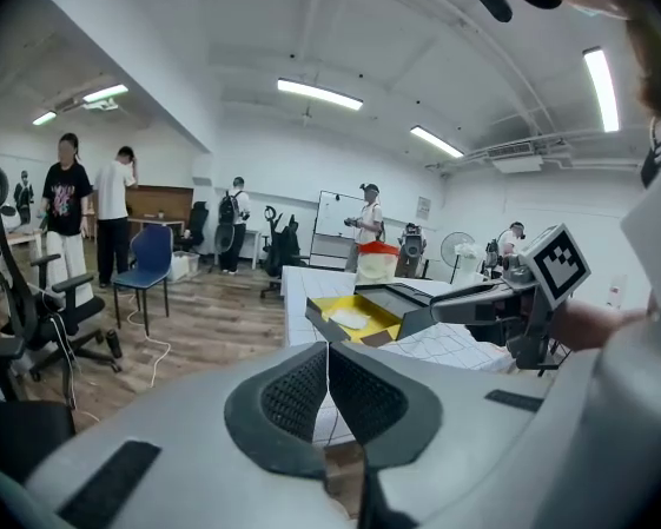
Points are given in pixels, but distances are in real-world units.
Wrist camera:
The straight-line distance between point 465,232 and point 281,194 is 4.38 meters.
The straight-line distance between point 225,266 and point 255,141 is 2.61 meters.
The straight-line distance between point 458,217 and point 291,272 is 4.74 meters.
